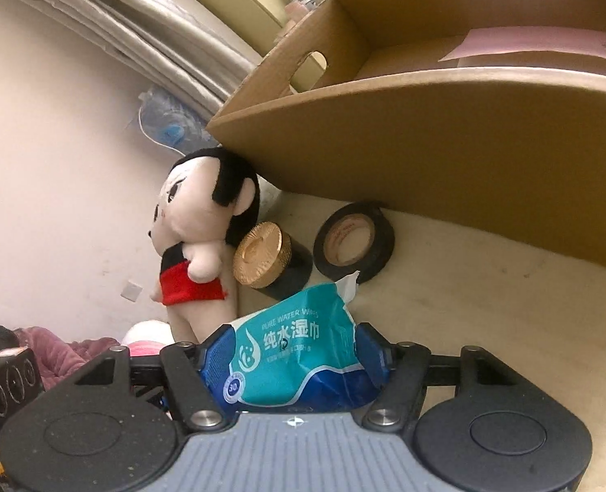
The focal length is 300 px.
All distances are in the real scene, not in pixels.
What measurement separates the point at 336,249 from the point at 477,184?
0.130 meters

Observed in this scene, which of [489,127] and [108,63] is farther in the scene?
[108,63]

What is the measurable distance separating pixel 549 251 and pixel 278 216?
252 mm

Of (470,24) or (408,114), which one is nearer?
(408,114)

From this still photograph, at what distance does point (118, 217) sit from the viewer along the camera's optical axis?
116.6 cm

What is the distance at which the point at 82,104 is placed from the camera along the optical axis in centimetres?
91.5

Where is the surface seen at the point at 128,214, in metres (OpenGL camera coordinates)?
(-0.772, 0.146, -1.194)

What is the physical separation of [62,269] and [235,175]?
1.251 metres

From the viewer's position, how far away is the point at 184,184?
26.8 centimetres

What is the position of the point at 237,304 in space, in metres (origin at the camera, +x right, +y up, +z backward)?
(-0.061, -0.054, -0.277)

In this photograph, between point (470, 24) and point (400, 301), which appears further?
point (470, 24)

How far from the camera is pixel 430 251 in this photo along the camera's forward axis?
19.1 centimetres

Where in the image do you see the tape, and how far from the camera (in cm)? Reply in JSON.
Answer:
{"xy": [355, 244], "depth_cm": 23.5}

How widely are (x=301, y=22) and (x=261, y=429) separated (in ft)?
1.300

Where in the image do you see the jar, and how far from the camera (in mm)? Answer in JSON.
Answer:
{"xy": [270, 260], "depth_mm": 231}

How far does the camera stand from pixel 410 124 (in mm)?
126

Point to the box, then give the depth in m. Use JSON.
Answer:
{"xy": [461, 154], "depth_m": 0.123}

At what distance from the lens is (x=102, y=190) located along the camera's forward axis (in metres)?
1.090

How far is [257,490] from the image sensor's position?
1.41 inches

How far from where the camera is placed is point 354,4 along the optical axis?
1.030 ft

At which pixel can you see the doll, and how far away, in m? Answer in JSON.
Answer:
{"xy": [200, 232], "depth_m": 0.262}

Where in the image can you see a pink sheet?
(543, 46)
